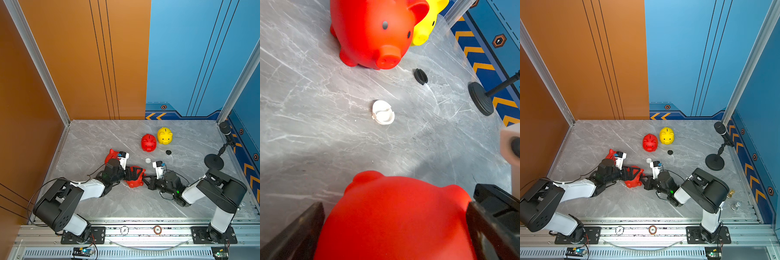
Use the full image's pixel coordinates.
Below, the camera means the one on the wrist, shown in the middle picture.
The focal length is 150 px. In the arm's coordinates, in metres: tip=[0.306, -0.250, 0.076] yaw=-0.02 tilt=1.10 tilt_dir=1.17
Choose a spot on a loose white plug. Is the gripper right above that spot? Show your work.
Loose white plug: at (383, 112)
Spot straight below the gripper: (396, 210)
Error right in the image ≈ 0.021 m (measured in the arm's xy plane; from this camera angle, the point appears left of the landing spot)
Error up in the image ≈ 0.115 m
Image right, in the arm's axes = (cos(yaw), sin(yaw)) = (cos(-0.02), sin(-0.02)) = (1.000, -0.020)
Image up, in the arm's axes = (-sin(yaw), cos(yaw)) = (0.020, 1.000)
Move = error right * image right + error up * image up = 0.021 * (1.000, -0.020) + 0.115 * (0.020, 1.000) = (0.023, 0.115) m
Target = tip + move = (0.306, -0.250) + (0.023, 0.115) = (0.329, -0.135) m
Distance to move = sqrt(0.023^2 + 0.115^2) = 0.117 m
Lined up (within 0.02 m)? 0.117 >= 0.02, so no
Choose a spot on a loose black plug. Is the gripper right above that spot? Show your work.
Loose black plug: at (421, 76)
Spot straight below the gripper: (396, 210)
Error right in the image ≈ 0.109 m
Error up in the image ≈ 0.237 m
Image right, in the arm's axes = (cos(yaw), sin(yaw)) = (cos(-0.02), sin(-0.02)) = (1.000, -0.020)
Image up, in the arm's axes = (-sin(yaw), cos(yaw)) = (0.020, 1.000)
Move = error right * image right + error up * image up = 0.109 * (1.000, -0.020) + 0.237 * (0.020, 1.000) = (0.114, 0.235) m
Target = tip + move = (0.306, -0.250) + (0.114, 0.235) = (0.420, -0.015) m
Distance to move = sqrt(0.114^2 + 0.235^2) = 0.261 m
Lined up (within 0.02 m)? 0.261 >= 0.02, so no
